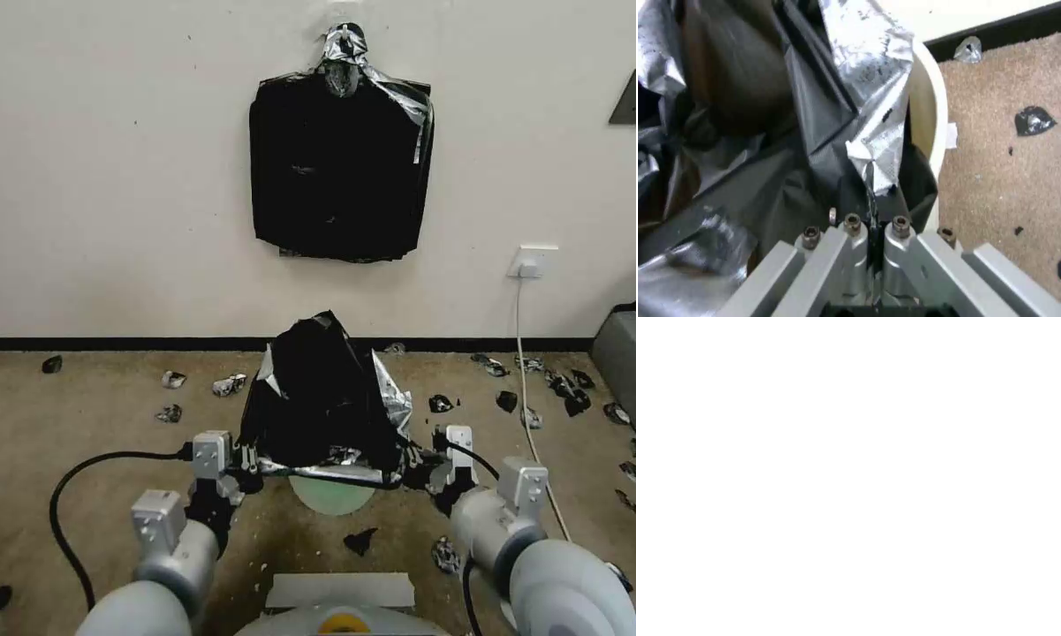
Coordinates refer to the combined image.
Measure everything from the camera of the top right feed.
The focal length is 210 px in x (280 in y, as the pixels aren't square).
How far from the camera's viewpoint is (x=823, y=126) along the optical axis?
133 millimetres

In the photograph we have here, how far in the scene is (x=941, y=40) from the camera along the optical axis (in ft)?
1.820

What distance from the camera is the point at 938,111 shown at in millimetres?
240

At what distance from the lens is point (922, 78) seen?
0.850 feet

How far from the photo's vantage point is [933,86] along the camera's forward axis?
0.248 meters

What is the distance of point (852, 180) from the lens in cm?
12.4

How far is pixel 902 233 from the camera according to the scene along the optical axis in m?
0.092

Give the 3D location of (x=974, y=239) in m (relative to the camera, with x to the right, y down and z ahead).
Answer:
(0.243, 0.115, 0.414)

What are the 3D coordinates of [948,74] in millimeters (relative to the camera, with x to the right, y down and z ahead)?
(264, -173, 571)

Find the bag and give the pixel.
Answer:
[770, 131]

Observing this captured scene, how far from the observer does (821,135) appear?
0.134 meters
